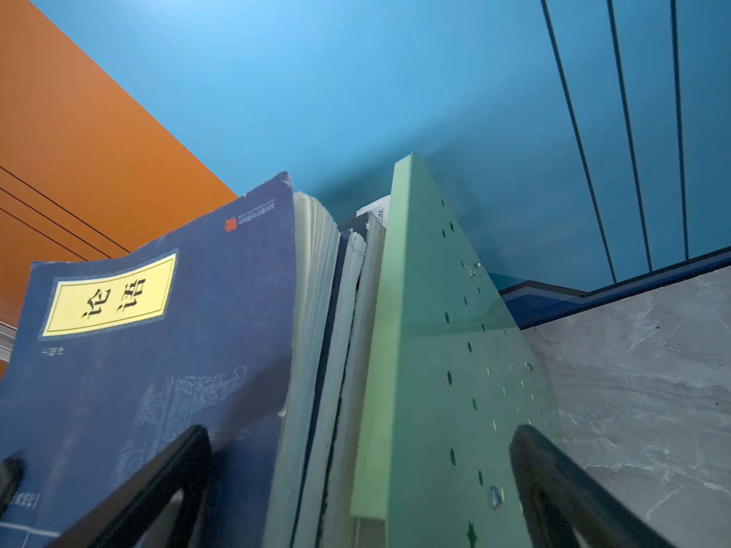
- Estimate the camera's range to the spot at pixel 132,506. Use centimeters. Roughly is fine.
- about 7 cm
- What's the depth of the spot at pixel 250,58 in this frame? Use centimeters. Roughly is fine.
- about 26 cm
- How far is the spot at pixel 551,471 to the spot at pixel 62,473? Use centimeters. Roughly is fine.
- about 18 cm
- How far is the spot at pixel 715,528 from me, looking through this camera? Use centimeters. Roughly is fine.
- about 27 cm
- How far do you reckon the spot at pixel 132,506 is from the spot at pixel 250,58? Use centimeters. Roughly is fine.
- about 29 cm
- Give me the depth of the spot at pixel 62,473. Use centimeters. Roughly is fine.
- about 13 cm
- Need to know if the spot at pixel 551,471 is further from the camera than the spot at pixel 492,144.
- no
